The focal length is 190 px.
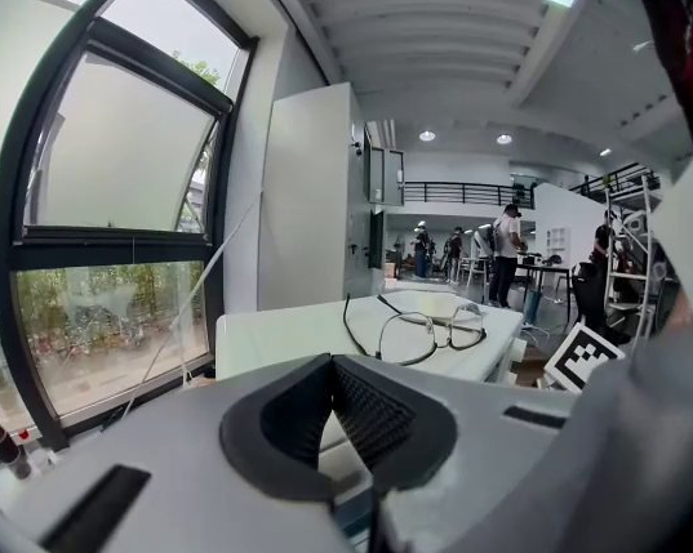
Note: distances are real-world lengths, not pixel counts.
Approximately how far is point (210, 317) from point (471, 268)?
5358 mm

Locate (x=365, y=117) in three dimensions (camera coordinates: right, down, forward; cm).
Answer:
(25.2, -175.0, 176.5)

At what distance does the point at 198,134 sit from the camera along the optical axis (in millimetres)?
725

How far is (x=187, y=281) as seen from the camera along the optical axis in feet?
2.894

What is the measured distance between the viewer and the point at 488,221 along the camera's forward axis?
5.360 m

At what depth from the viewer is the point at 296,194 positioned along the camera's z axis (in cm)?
75.1

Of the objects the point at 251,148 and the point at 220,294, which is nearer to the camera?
the point at 251,148

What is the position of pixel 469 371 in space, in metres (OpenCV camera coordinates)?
(0.103, 0.081, 0.144)

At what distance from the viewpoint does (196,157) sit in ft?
2.595

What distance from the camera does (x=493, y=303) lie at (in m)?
2.750

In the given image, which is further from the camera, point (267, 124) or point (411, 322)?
point (267, 124)

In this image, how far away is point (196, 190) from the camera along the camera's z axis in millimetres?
843

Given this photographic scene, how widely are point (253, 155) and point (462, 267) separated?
5.472 metres

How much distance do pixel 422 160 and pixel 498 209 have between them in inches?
113.80

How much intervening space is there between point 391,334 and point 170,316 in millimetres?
1171

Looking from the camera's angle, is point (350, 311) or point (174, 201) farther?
point (174, 201)

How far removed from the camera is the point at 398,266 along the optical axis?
5773 millimetres

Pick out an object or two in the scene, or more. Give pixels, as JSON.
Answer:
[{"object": "glasses", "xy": [427, 328]}]
